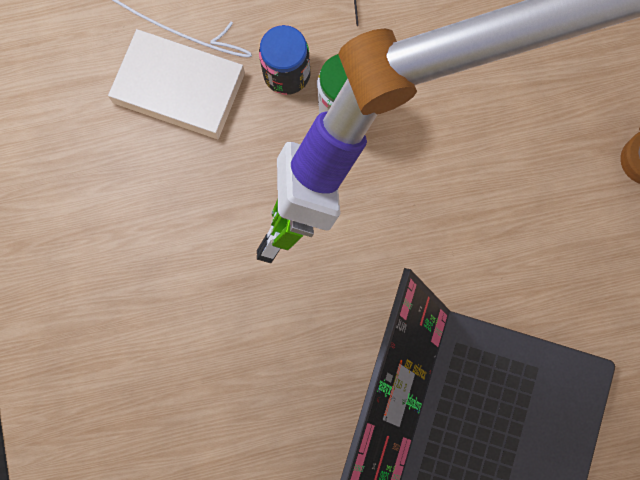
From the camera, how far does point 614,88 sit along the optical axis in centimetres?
130.6

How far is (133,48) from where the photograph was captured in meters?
1.298

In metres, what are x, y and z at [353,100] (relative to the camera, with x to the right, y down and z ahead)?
(0.030, -0.125, 0.842)

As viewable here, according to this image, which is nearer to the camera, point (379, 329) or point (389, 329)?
point (389, 329)

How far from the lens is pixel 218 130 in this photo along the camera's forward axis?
1283mm

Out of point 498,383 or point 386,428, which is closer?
point 386,428

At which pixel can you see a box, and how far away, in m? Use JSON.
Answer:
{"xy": [177, 84], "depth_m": 1.286}

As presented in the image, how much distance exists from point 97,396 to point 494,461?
1.708 ft

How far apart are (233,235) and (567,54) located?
1.743 ft

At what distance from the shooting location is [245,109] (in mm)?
1310

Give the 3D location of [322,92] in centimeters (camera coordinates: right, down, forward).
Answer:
(0.3, -18.6, 118.7)

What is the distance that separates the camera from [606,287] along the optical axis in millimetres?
1250

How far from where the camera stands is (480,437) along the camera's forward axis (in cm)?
120.0

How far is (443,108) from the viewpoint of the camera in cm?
130.5

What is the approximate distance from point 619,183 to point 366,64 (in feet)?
1.949

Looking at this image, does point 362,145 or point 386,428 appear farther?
point 386,428

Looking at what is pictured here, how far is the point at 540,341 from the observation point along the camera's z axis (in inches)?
48.22

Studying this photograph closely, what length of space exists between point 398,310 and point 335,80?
314 millimetres
